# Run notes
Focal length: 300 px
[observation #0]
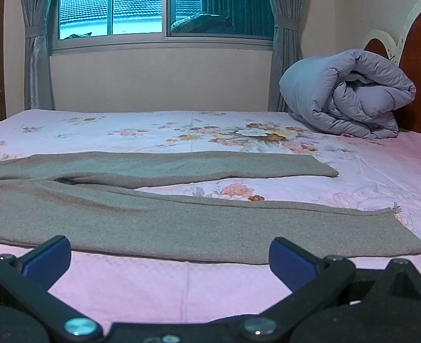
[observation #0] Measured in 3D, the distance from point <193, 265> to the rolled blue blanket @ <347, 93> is 97.4 cm.
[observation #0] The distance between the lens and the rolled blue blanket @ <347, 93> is 105.6 cm.
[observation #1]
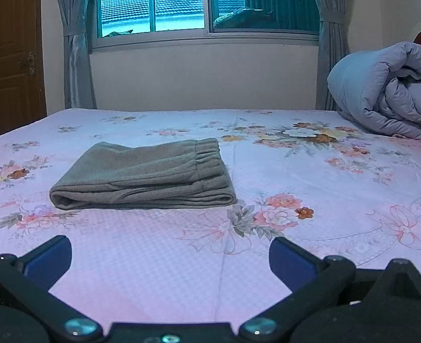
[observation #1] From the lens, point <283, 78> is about 190.7 cm away.
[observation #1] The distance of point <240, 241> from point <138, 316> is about 17.1 cm.
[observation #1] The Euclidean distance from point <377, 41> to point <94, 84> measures 200.9 cm.
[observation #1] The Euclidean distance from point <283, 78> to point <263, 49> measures 23.0 cm.
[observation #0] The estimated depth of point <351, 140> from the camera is 102.6 cm.
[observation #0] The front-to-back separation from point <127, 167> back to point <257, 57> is 136.2 cm.
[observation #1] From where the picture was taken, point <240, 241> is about 38.7 cm away.
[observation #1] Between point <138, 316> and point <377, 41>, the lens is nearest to point <138, 316>.
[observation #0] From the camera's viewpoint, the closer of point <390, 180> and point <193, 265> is point <193, 265>.
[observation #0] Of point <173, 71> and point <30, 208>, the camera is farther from point <173, 71>.
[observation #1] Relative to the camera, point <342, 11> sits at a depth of 165.4 cm.
